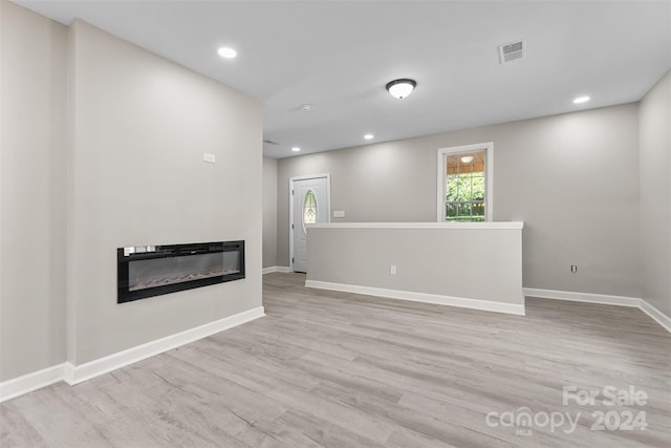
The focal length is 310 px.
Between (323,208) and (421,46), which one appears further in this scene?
(323,208)

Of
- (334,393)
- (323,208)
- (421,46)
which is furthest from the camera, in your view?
(323,208)

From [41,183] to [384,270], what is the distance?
13.2 feet

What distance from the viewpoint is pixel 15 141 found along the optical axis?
2.12m

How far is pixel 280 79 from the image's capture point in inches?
131

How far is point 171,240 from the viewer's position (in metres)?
2.86

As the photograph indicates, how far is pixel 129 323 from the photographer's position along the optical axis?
8.38ft

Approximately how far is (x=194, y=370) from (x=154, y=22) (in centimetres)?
268

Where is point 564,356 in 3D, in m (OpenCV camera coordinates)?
(1.91, 1.10, 2.58)

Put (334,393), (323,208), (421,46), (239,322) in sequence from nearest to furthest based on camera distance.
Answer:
(334,393), (421,46), (239,322), (323,208)

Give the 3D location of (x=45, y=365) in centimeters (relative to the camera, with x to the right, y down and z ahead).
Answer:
(-209, 102, 223)

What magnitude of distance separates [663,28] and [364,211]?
449cm

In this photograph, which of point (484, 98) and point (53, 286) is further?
point (484, 98)

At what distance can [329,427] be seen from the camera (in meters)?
1.69

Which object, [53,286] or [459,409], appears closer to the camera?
[459,409]

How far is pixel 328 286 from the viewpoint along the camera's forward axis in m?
5.33

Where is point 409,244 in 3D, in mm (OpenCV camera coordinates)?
(1107, 314, 4637)

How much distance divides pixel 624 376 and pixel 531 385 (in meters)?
0.77

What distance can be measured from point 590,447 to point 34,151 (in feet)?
12.6

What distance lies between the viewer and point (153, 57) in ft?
9.11

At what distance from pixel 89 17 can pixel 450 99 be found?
144 inches

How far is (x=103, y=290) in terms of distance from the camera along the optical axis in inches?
94.7

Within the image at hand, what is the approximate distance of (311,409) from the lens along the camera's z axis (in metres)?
1.85
